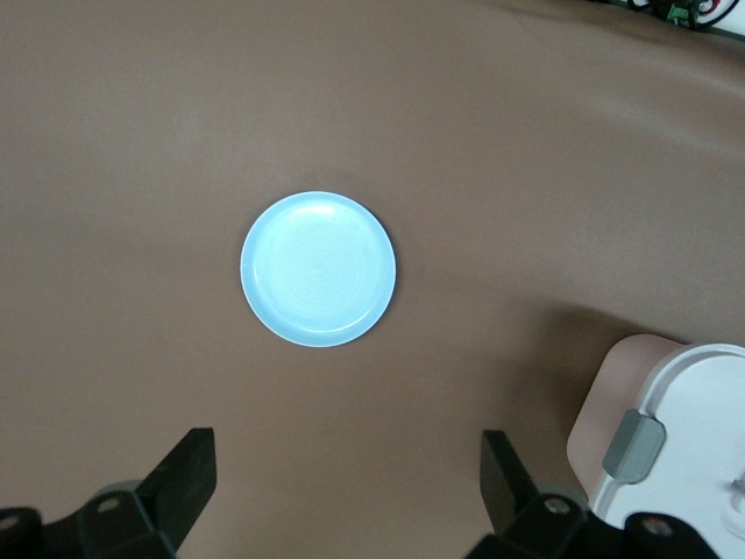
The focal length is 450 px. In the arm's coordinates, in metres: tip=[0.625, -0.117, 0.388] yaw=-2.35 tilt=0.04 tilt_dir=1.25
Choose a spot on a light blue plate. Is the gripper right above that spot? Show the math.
Light blue plate: at (317, 256)
Where the gripper would land: (379, 303)
Error right in the image: about -0.073 m
Error up in the image: about 0.056 m
Image right, in the arm's axes = (cos(yaw), sin(yaw)) = (cos(-2.35), sin(-2.35)) = (-0.703, -0.711)
Image up, in the arm's axes = (-sin(yaw), cos(yaw)) = (0.711, -0.703)
Move = error right * image right + error up * image up = -0.073 * (-0.703, -0.711) + 0.056 * (0.711, -0.703) = (0.091, 0.013) m
Target = tip + move = (0.625, -0.117) + (0.091, 0.013) = (0.716, -0.104) m
Length of the move = sqrt(0.091^2 + 0.013^2) = 0.092 m
Lined up (within 0.02 m)? 0.092 >= 0.02, so no
